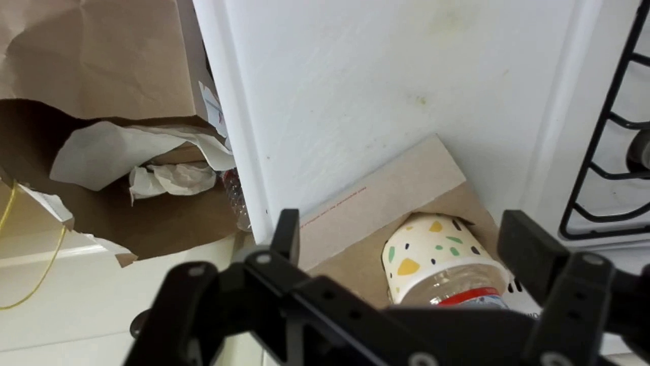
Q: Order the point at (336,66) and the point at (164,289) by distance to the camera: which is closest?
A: the point at (164,289)
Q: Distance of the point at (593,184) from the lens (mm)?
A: approx. 418 mm
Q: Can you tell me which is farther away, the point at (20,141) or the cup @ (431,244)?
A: the point at (20,141)
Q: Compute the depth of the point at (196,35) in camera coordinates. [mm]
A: approx. 507 mm
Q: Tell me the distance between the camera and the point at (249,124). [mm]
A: approx. 302 mm
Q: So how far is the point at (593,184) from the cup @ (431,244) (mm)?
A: approx. 276 mm
